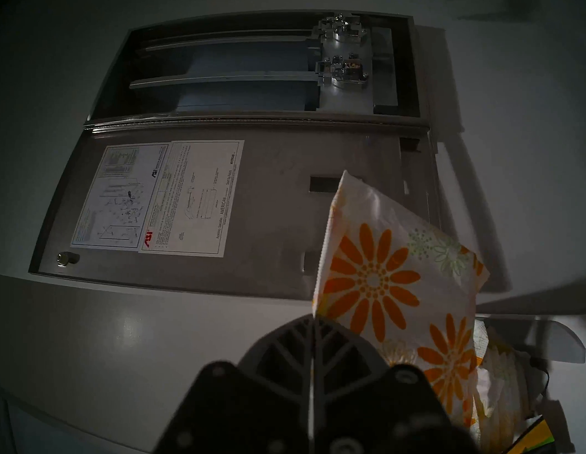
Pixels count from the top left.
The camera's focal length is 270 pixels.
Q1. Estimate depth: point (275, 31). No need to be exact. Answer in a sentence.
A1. Its depth is about 560mm.

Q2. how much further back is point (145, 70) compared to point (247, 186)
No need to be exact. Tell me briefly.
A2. About 212mm.

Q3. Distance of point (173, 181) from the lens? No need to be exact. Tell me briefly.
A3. 442mm.

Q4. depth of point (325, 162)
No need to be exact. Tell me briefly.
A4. Maybe 435mm.

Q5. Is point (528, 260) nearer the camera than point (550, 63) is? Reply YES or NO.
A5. YES

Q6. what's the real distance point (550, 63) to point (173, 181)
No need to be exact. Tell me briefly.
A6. Around 901mm.

